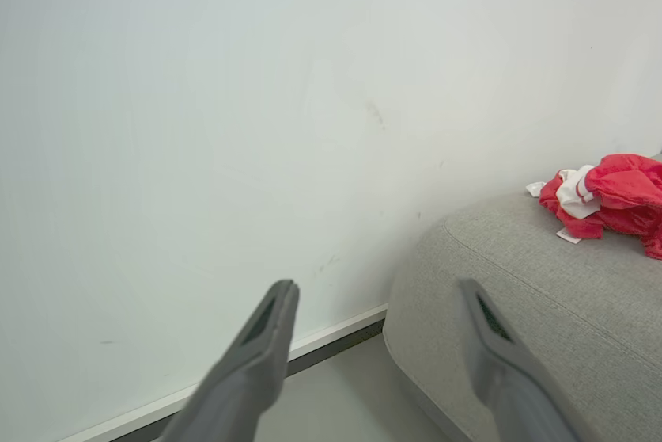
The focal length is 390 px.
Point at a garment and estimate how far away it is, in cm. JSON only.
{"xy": [637, 190], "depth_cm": 40.4}
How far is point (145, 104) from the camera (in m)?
0.349
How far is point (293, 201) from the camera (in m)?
0.505
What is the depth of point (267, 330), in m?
0.087
